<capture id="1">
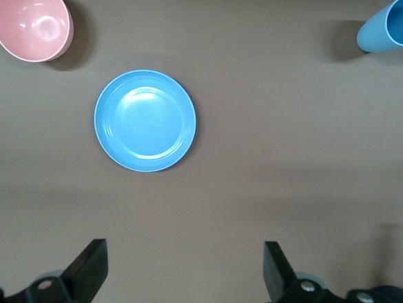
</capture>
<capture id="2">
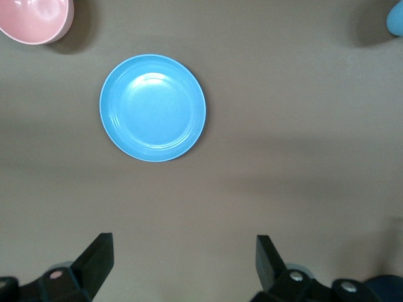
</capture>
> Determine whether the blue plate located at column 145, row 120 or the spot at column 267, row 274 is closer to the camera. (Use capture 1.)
spot at column 267, row 274
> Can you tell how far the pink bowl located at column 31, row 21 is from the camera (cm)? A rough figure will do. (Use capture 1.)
51
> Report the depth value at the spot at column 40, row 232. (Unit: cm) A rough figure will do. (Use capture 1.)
59
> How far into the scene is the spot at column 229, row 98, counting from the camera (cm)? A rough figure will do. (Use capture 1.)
54
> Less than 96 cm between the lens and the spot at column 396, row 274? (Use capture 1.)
Yep
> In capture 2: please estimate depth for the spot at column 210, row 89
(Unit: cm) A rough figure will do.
46
